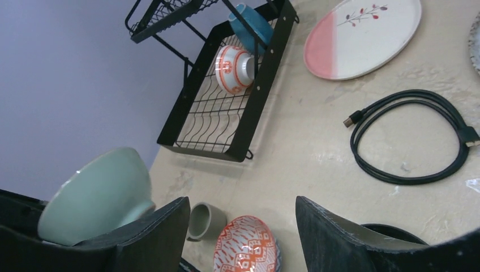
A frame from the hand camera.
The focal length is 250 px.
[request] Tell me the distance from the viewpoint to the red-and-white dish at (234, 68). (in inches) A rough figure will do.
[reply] 21 inches, roughly.
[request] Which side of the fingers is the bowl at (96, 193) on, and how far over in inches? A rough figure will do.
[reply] Roughly 5 inches to the left.
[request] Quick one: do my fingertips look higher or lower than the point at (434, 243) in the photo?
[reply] In the photo, the fingertips appear higher than the point at (434, 243).
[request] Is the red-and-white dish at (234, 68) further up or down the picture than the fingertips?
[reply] In the picture, the red-and-white dish at (234, 68) appears further up.
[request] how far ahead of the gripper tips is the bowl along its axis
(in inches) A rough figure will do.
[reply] The bowl is 2 inches ahead.
